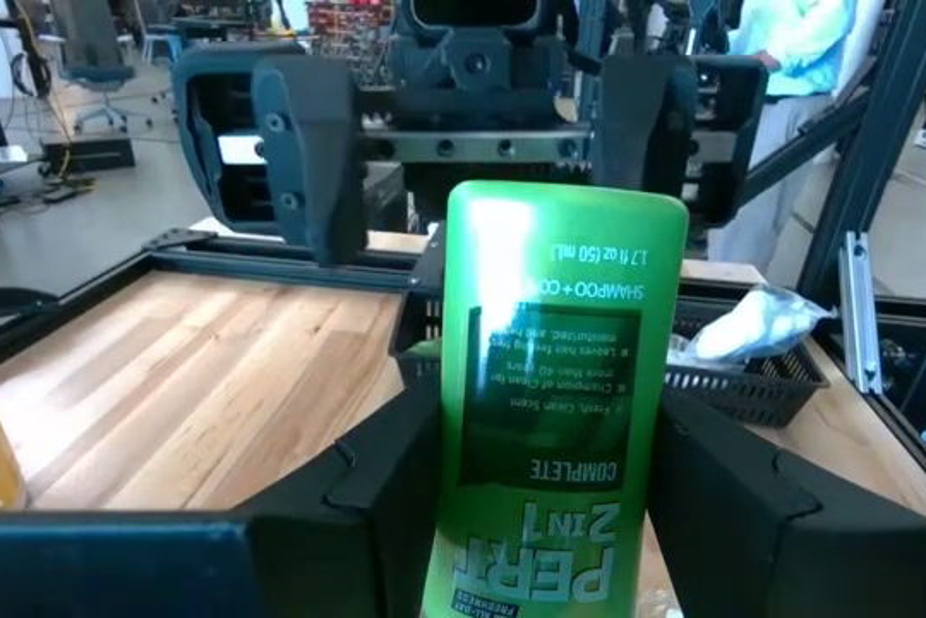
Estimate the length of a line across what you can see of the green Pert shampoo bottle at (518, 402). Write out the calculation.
Real size ≈ 3.5 cm
Opposite edges: (440, 397), (658, 411)
Size in pixels = √((658 − 440)² + (411 − 397)²) = 218 px
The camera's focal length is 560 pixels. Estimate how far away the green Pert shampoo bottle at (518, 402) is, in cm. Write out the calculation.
Depth = focal length × real size / size in pixels = 560 × 3.5 / 218 = 9.0 cm
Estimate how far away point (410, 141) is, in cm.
18.3
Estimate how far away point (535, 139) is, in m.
0.18
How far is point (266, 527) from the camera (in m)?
0.04
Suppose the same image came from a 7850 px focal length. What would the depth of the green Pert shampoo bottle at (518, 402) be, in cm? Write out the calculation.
Depth = focal length × real size / size in pixels = 7850 × 3.5 / 218 = 126.0 cm
